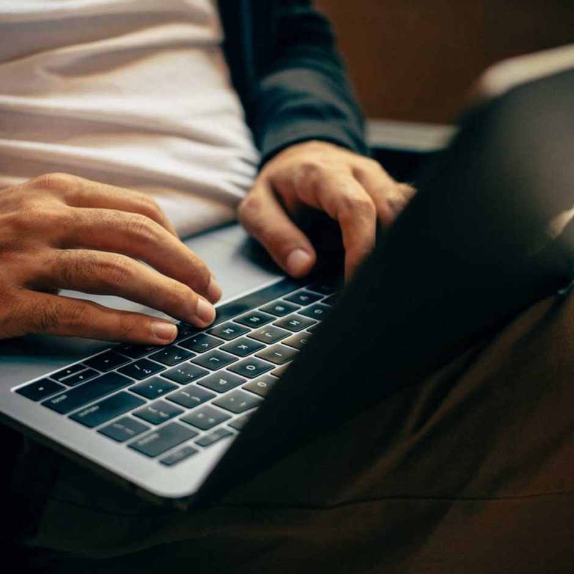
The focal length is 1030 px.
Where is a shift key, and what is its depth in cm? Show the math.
Location: (87, 392)
Opposite edges: (44, 406), (130, 378)
Span in pixels = √((130 - 44)² + (406 - 378)²) = 90 px
True span ≈ 3.7 cm
Depth = focal length × true span / span in pixels = 1030 × 3.7 / 90 = 42.3 cm
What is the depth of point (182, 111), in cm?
61.2
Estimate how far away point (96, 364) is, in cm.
44.9
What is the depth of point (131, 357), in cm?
45.4
